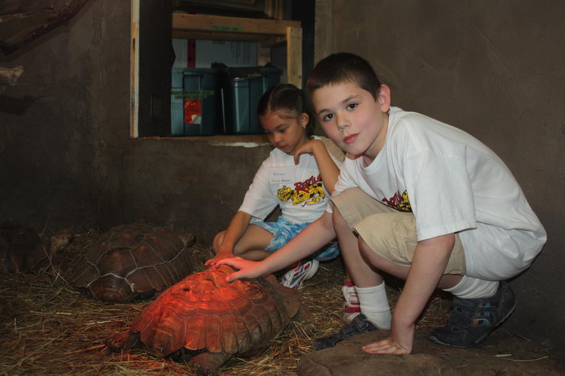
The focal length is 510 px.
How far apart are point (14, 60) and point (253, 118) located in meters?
4.23

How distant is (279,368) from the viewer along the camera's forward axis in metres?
2.66

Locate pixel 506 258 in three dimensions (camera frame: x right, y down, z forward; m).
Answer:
(1.07, 0.34, 2.45)

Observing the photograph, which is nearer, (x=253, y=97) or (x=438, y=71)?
(x=438, y=71)

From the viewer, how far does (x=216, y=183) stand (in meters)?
4.67

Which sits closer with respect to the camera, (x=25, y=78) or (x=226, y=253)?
(x=226, y=253)

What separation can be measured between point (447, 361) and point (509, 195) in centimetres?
85

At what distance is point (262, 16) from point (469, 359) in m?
6.52

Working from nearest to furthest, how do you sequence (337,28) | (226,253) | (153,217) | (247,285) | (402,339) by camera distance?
(402,339) < (247,285) < (226,253) < (337,28) < (153,217)

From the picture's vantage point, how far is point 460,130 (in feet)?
8.35

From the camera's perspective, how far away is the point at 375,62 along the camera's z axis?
388 cm

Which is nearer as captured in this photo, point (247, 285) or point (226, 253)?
point (247, 285)

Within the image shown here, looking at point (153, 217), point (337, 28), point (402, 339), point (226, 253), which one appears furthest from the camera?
point (153, 217)

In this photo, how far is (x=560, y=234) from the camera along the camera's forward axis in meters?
2.73

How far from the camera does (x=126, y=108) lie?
5.16 metres

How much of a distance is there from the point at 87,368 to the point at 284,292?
118 centimetres

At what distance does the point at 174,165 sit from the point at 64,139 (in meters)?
1.24

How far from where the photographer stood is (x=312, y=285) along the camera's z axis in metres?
3.95

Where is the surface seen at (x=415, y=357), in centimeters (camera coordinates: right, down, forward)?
(61, 78, 236)

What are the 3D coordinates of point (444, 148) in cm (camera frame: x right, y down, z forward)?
(70, -17, 222)

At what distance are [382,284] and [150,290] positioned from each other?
5.50 feet

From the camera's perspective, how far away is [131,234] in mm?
3857

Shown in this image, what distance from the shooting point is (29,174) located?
512 centimetres
